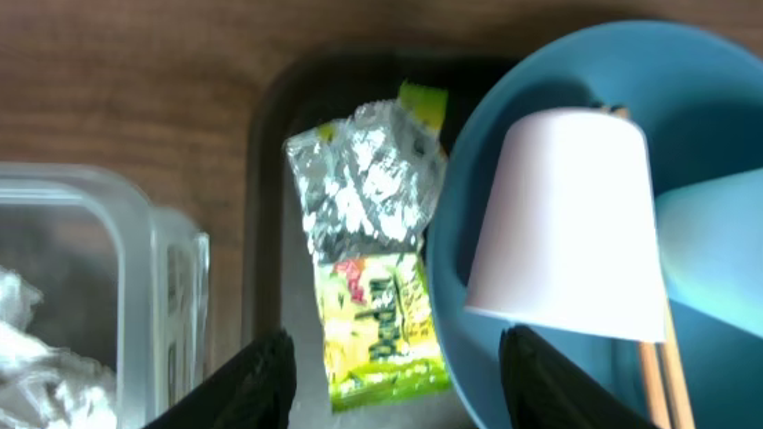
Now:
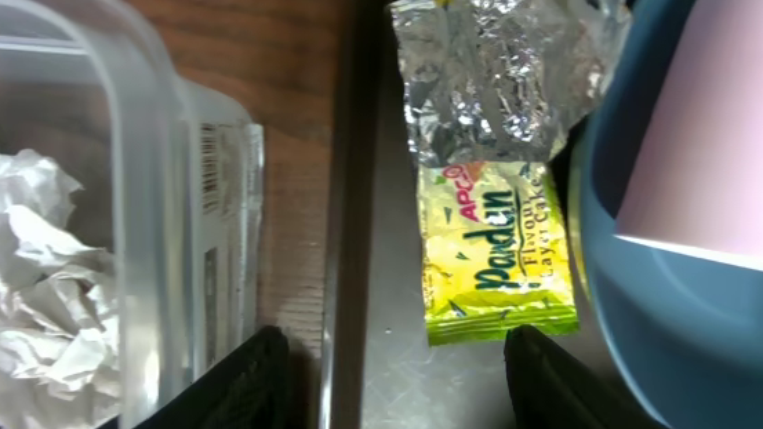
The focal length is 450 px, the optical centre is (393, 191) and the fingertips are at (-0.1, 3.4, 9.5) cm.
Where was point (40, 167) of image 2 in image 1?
[6, 282]
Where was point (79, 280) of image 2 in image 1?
[46, 378]
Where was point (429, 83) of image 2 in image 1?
[320, 199]
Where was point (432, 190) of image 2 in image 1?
[327, 282]
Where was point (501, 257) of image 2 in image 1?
[388, 331]
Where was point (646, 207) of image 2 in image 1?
[483, 286]
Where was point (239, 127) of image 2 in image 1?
[190, 243]
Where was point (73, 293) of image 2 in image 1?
[41, 390]
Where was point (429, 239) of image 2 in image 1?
[327, 322]
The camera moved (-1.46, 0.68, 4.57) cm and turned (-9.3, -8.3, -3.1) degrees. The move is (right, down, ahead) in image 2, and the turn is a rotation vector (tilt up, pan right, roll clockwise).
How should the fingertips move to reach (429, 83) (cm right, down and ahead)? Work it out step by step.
Match in image 1: (320, 199)
Lens distortion: small
With the camera's turn undone = (320, 199) rotated by (9.3, 8.3, 3.1) degrees = (387, 124)
Disparity in x = 387 - 429 = -42 px
Pixels from centre = 387 - 393 = -6 px
Depth = (focal length * move right - pixels from centre * move ahead) / disparity = (450 * (-1.46) - (-6) * 4.57) / (-42) = (-657 - (-27.42)) / (-42) = -629.58 / (-42) = 15.0 cm
Right of the camera = (x - centre x) * depth / focal length = (429 - 393) * 15.0 / 450 = 1.2 cm
Down from the camera = (y - centre y) * depth / focal length = (83 - 191) * 15.0 / 450 = -3.6 cm
From the fingertips = (right, down, depth) - fingertips = (1.2, -3.6, 15.0) - (-0.1, 3.4, 9.5) = (1.3, -7.0, 5.5) cm
Between the fingers? no
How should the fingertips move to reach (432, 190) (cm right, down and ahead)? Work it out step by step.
Match in image 1: (327, 282)
Lens distortion: small
With the camera's turn undone = (327, 282) rotated by (9.3, 8.3, 3.1) degrees = (391, 205)
Disparity in x = 391 - 432 = -41 px
Pixels from centre = 391 - 393 = -2 px
Depth = (focal length * move right - pixels from centre * move ahead) / disparity = (450 * (-1.46) - (-2) * 4.57) / (-41) = (-657 - (-9.14)) / (-41) = -647.86 / (-41) = 15.8 cm
Right of the camera = (x - centre x) * depth / focal length = (432 - 393) * 15.8 / 450 = 1.4 cm
Down from the camera = (y - centre y) * depth / focal length = (190 - 191) * 15.8 / 450 = 0.0 cm
From the fingertips = (right, down, depth) - fingertips = (1.4, 0.0, 15.8) - (-0.1, 3.4, 9.5) = (1.5, -3.4, 6.3) cm
Between the fingers? no
